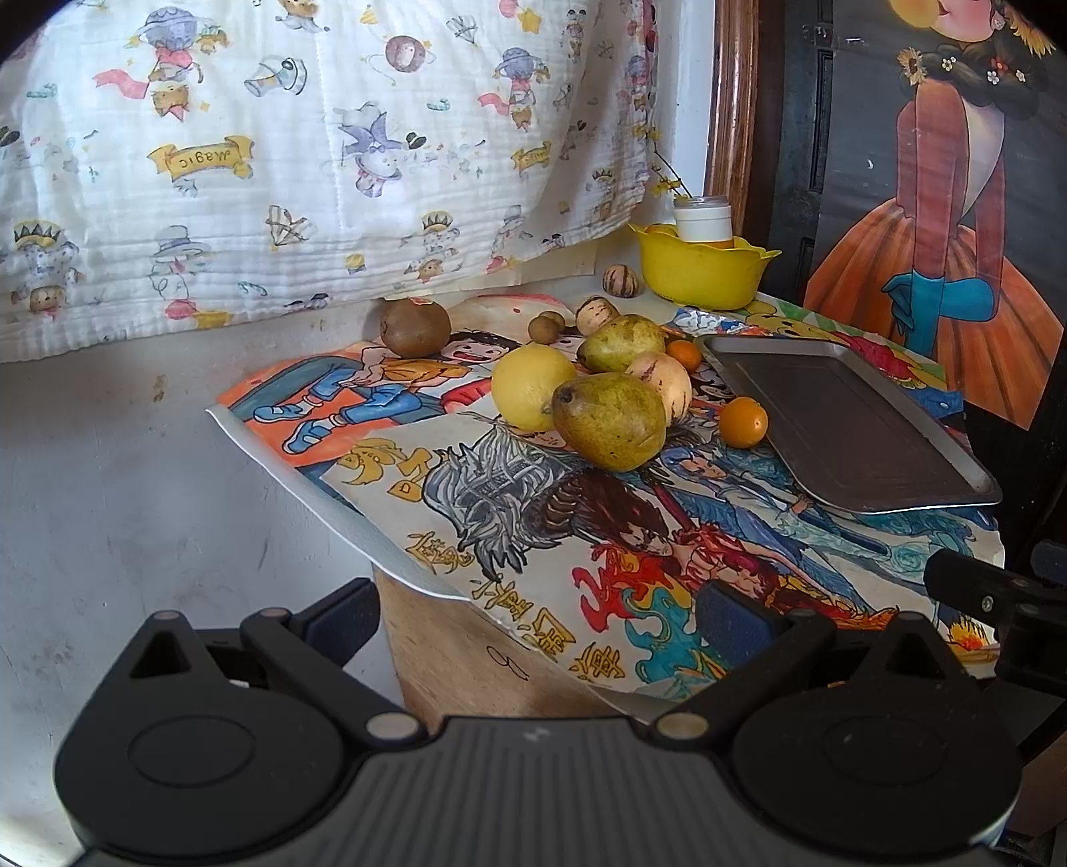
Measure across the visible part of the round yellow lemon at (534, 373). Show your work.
Actual size: about 5.4 cm
Edge pixels: (511, 425), (547, 345)
Apparent size = sqrt((547 - 511)^2 + (425 - 345)^2) = 88 px
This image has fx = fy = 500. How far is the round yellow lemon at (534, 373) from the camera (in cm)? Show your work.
Depth = focal length * actual size / apparent size = 500 * 5.4 / 88 = 30.7 cm
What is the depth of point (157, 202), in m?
0.205
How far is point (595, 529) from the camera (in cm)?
22.3
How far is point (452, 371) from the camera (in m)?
0.382
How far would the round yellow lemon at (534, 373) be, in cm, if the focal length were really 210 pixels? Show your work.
Depth = focal length * actual size / apparent size = 210 * 5.4 / 88 = 12.9 cm
